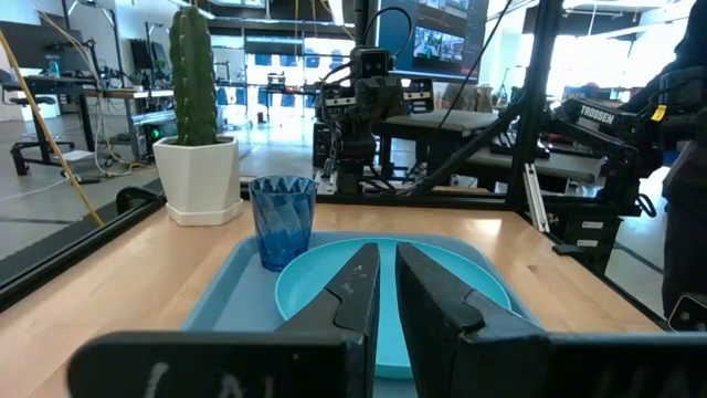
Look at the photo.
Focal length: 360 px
side shift to align with the tray @ 234,309 (millimetres; positive means right) ... -144
side shift to align with the cup @ 285,203 (millimetres; positive means right) ... -95
side shift to align with the plate @ 313,269 (millimetres; positive means right) ... -63
the plate @ 313,269 vertical misalignment, end effector frame (millimetres; positive means up) ... -169
forward reach from fingertips to the tray @ 234,309 (millimetres) ... 229
